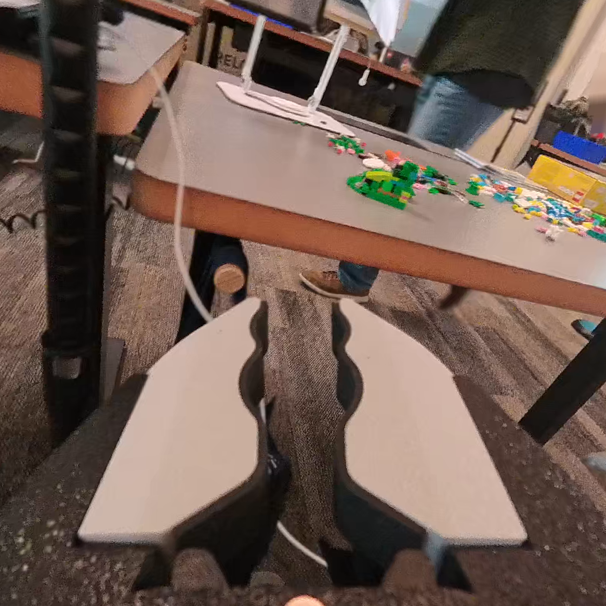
- Say whether pixel (591,155) sits closer to the lens than pixel (478,257) does. (Y/N)
- N
- distance camera pixel (77,8)
(Unit: m) No need to be exact.
- 0.20 metres
- What's the camera's distance to pixel (340,303), in m? No need to be exact.
- 0.12 metres
- What depth does the camera see pixel (205,437) at, in m? No need to be exact.
- 0.08 metres
- Pick the nearer of pixel (228,153) and pixel (371,110).
- Pixel (228,153)
